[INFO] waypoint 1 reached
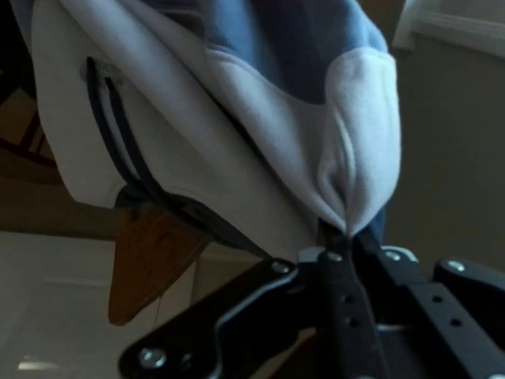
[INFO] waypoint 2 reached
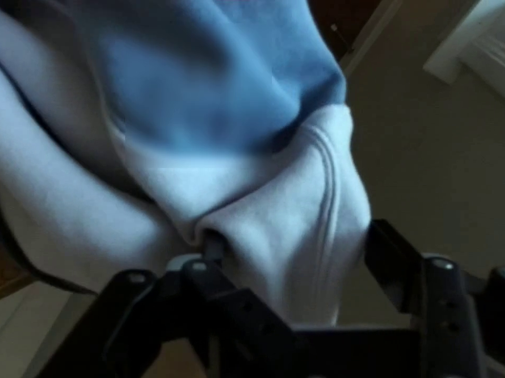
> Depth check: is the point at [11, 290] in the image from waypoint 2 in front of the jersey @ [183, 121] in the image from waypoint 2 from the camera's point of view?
nope
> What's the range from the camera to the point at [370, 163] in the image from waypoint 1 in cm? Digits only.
13.7
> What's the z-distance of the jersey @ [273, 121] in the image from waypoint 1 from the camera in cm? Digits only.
14.4
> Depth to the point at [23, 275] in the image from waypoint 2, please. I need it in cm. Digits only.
29.4
